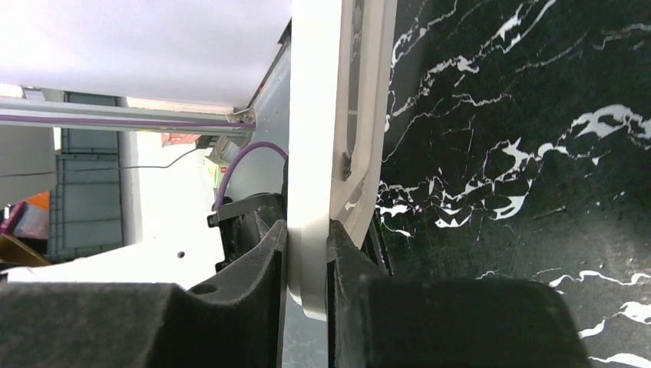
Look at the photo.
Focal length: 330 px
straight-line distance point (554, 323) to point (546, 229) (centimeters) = 22
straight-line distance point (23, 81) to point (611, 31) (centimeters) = 65
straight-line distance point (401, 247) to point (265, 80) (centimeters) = 40
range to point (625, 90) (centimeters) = 18
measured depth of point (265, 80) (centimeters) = 59
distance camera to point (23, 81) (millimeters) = 460
